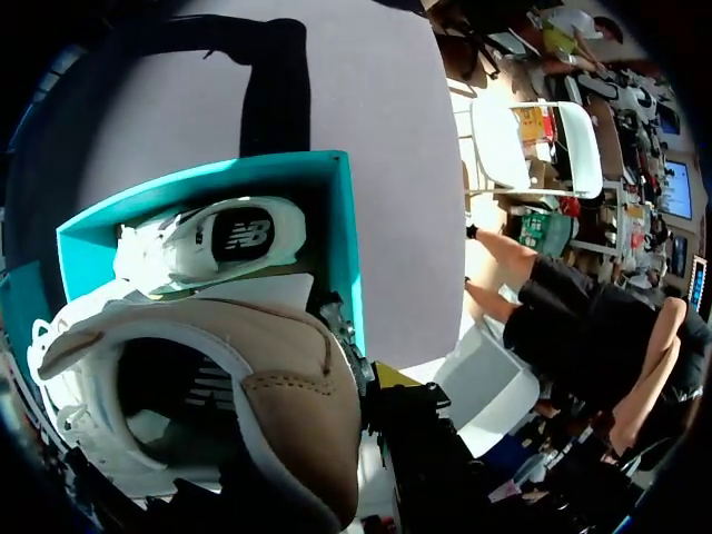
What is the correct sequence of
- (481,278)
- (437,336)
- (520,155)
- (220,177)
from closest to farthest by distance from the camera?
(220,177)
(437,336)
(520,155)
(481,278)

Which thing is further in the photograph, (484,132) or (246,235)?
(484,132)

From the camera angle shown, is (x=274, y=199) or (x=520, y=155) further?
(x=520, y=155)

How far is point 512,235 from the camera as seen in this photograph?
131.8 centimetres

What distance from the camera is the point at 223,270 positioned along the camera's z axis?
208mm

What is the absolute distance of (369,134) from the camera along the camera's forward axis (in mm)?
301

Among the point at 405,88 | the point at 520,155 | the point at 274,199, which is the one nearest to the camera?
the point at 274,199

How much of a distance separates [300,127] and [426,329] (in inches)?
15.21

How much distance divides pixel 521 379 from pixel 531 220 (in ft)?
3.21

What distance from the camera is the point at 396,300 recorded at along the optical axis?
1.215 ft

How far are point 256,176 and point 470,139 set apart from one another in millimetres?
1437

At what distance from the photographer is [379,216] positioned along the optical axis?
333 millimetres

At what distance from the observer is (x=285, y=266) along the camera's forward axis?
31.2 cm

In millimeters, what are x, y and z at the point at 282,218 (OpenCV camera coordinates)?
(-63, -48, 198)

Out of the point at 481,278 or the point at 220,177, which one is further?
the point at 481,278

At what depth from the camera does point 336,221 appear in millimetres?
221

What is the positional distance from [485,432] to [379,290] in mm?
719

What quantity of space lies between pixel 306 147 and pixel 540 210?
56.86 inches

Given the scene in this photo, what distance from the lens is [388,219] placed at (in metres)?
0.34

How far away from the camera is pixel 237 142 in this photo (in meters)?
0.26

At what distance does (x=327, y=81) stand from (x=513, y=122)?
94.8 centimetres

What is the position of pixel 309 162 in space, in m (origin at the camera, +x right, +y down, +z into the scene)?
(-0.036, -0.090, 0.175)

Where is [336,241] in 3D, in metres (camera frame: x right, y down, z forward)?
(-0.017, -0.031, 0.235)
